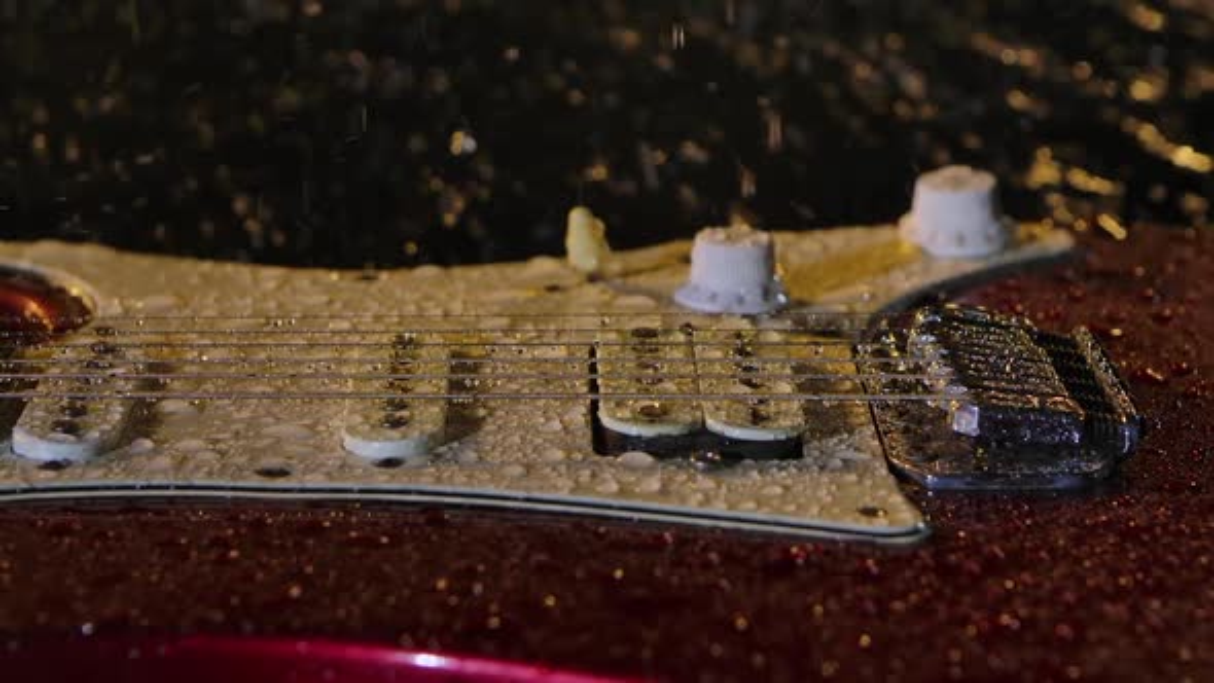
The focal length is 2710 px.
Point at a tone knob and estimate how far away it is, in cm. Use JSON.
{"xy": [733, 272], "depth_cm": 55.0}
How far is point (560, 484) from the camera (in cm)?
48.0
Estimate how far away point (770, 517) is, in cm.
47.0
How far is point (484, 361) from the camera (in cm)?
51.8
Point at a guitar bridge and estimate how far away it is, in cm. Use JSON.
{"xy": [998, 402], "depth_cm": 49.2}
